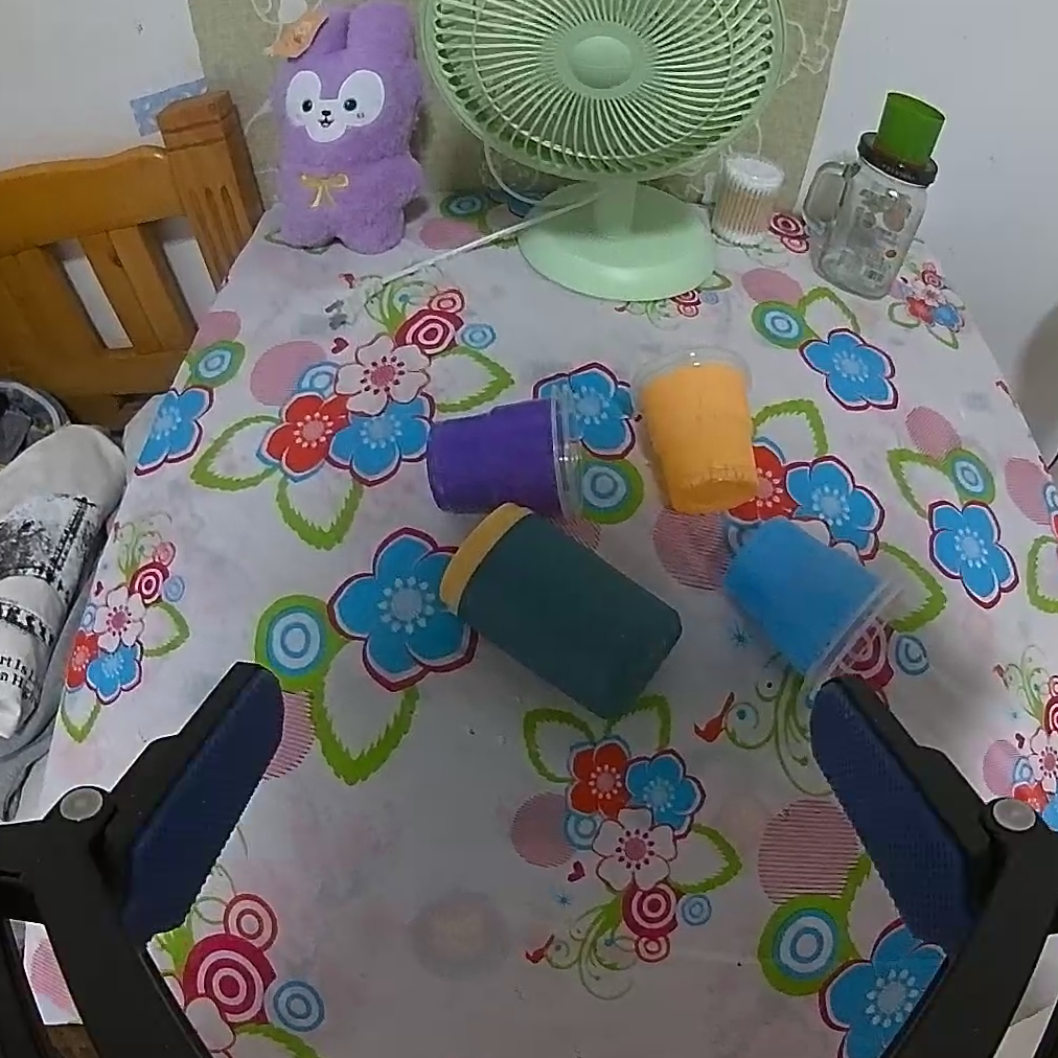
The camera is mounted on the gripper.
If the image is read out row by row starting from the top, is the orange cup at pixel (x=699, y=426) reached before the cotton swab jar?
(A) yes
(B) no
(B)
Always grabbing the leftmost remaining item in view, which of the purple plush rabbit or the cotton swab jar gets picked second?
(A) the purple plush rabbit
(B) the cotton swab jar
(B)
Pushing the purple plush rabbit in a straight line until it touches the orange cup at pixel (x=699, y=426): which way does the purple plush rabbit travel in the camera's view, right or left?
(A) right
(B) left
(A)
In Hebrew reading order, which of the blue cup at pixel (x=809, y=598) or the green desk fan would be read first?
(A) the blue cup
(B) the green desk fan
(A)
A tight bounding box around the cotton swab jar must grow to also include the purple cup at pixel (x=501, y=457). Which side edge has to be pushed outward, the right or left one?
(A) right
(B) left
(B)
If objects in the photo were listed from top to bottom, which of the cotton swab jar or the orange cup at pixel (x=699, y=426) would come later?
(A) the orange cup
(B) the cotton swab jar
(A)
